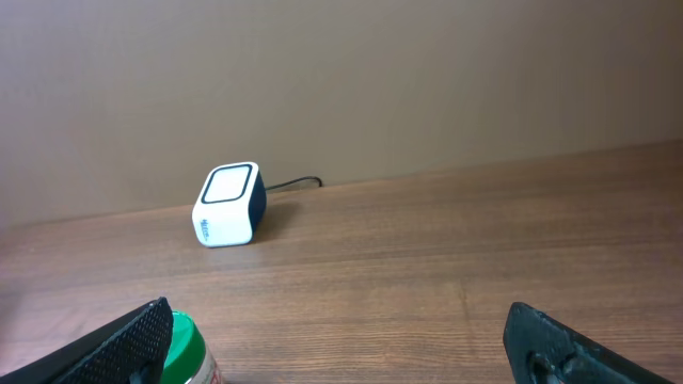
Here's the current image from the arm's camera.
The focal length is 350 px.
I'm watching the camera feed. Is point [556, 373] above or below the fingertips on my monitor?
below

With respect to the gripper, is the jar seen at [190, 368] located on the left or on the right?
left

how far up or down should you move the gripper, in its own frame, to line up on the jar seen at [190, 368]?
down 13.3 centimetres

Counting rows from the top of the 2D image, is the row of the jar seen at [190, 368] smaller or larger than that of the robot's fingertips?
larger

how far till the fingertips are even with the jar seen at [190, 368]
~8.7 centimetres

